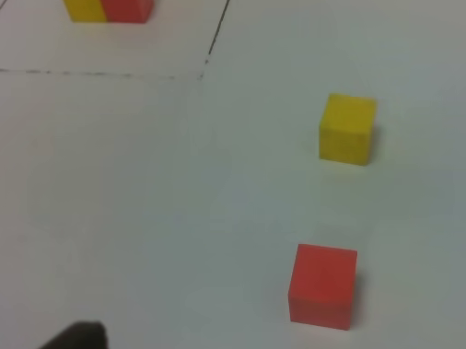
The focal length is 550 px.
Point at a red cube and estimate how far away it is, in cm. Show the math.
Pixel: (323, 285)
Opposite edges: (317, 325), (326, 246)
Size in pixels = sqrt((326 - 317)^2 + (325 - 246)^2) = 80 px
Real size ≈ 5.3 cm
Distance from the camera = focal length * real size / size in pixels = 550 * 5.3 / 80 = 36.4 cm
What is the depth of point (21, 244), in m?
0.427
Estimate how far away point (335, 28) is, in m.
0.587
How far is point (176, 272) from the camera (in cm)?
40.7
